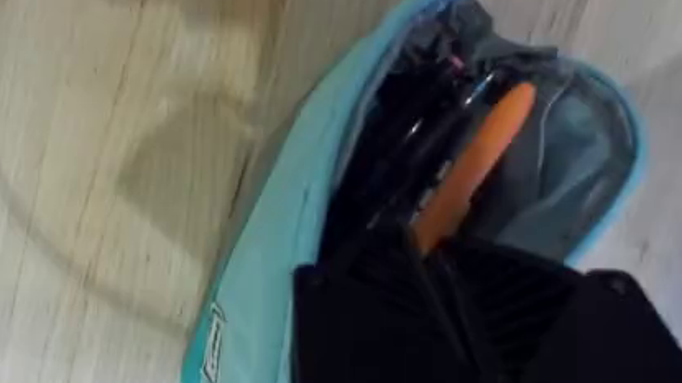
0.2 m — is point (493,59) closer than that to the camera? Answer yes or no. no
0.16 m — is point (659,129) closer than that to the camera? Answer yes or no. no
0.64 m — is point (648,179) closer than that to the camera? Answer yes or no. yes
